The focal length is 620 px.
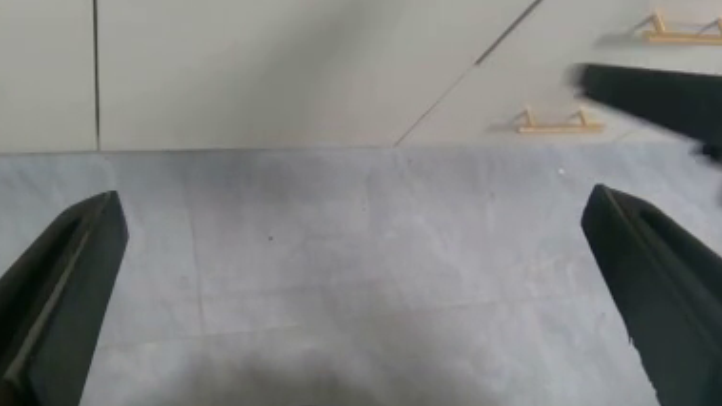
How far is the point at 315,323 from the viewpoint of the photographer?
861mm

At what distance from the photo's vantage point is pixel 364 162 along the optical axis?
0.999 metres

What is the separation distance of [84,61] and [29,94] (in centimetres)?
7.9

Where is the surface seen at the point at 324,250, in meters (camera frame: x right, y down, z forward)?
(-0.056, 0.071, 0.909)

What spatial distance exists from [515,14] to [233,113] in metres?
0.324

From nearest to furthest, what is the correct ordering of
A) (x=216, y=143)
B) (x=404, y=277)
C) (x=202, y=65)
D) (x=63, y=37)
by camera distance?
(x=63, y=37)
(x=202, y=65)
(x=216, y=143)
(x=404, y=277)

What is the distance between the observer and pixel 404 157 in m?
1.037

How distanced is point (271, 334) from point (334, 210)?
0.709ft

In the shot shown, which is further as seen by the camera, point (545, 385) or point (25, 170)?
point (545, 385)

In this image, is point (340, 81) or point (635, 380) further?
point (635, 380)

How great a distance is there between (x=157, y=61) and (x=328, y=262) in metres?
0.418

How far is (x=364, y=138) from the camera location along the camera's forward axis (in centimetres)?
87.6

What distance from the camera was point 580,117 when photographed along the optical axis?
3.176 feet

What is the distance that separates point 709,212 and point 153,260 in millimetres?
1078

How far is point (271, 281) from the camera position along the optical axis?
861 millimetres

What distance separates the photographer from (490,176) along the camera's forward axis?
42.81 inches

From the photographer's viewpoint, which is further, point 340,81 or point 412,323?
point 412,323

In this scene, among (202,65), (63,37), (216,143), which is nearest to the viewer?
(63,37)

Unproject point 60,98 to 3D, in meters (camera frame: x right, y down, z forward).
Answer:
(-0.302, -0.105, 0.600)

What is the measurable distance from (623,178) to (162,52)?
37.43 inches

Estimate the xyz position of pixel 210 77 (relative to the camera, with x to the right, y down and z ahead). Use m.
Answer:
(-0.156, -0.129, 0.631)

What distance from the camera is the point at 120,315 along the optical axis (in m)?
0.770

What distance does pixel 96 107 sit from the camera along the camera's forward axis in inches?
25.14
